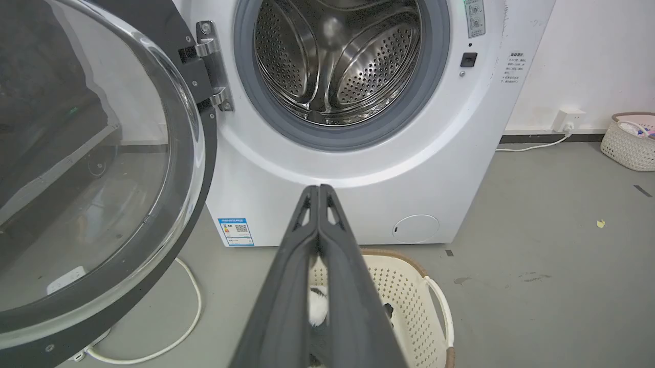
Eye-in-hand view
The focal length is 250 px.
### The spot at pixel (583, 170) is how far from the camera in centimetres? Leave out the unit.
89.9

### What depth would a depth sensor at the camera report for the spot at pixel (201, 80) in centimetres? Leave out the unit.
36.3

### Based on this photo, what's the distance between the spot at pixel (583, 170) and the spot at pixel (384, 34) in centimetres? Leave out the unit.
93.2

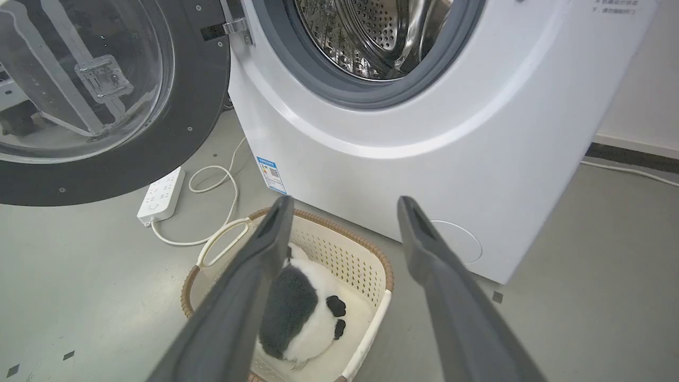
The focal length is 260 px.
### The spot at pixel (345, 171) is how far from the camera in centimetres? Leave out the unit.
49.8

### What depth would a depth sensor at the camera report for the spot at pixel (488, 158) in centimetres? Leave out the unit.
32.6

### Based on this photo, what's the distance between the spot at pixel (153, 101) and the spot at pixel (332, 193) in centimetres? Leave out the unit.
36.0

